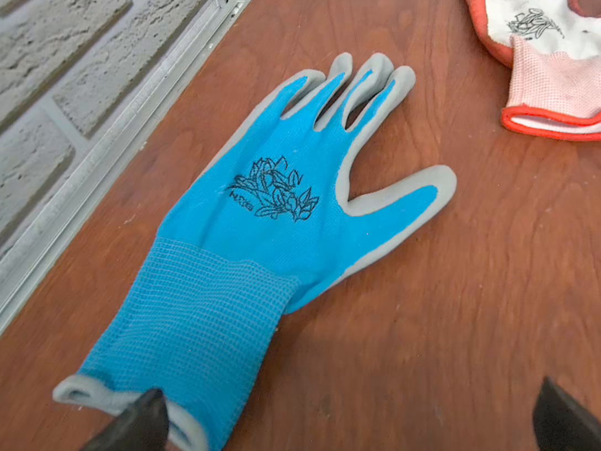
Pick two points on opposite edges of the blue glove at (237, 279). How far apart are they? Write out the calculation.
Real span ≈ 20.2 cm
Endpoints: (115, 414), (408, 92)
Span in the image = √((408 − 115)² + (414 − 92)²) = 435 px
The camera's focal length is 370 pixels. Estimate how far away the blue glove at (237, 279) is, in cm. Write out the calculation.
Depth = focal length × real span / span in the image = 370 × 20.2 / 435 = 17.2 cm
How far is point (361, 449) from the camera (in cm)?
13.5
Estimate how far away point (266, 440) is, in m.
0.139
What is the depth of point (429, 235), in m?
0.184
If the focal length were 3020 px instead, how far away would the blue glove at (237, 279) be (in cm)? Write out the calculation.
Depth = focal length × real span / span in the image = 3020 × 20.2 / 435 = 140.2 cm
